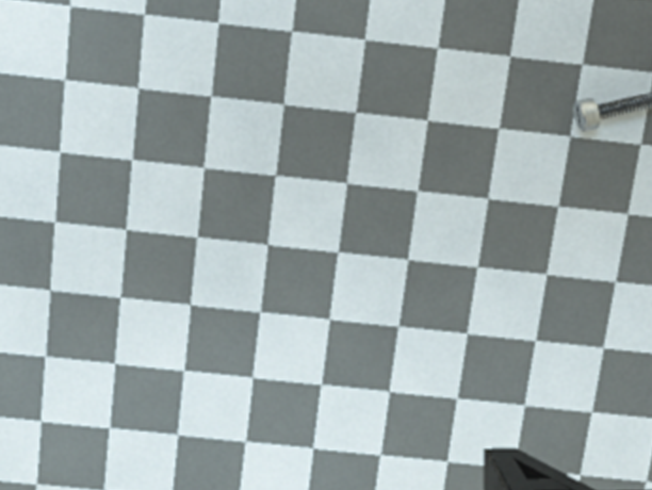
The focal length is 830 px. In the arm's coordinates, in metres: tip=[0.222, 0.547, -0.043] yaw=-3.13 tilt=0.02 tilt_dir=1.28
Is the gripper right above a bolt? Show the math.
Bolt: pixel (632, 104)
Going straight down, the gripper lands at: (230, 372)
Error right in the picture ≈ 0.073 m
Error up in the picture ≈ 0.050 m
Picture right, in the arm's axes = (cos(yaw), sin(yaw)) = (cos(-3.13), sin(-3.13)) = (-1.000, -0.012)
Picture up, in the arm's axes = (-sin(yaw), cos(yaw)) = (0.012, -1.000)
Move = error right × picture right + error up × picture up = 0.073 × (-1.000, -0.012) + 0.050 × (0.012, -1.000) = (-0.072, -0.051) m
Goal = tip + move = (0.222, 0.547) + (-0.072, -0.051) = (0.150, 0.496) m
Length of the move = √((-0.072)² + (-0.051)²) = 0.088 m
Lined up (within 0.02 m)? 0.088 ≥ 0.02, so no
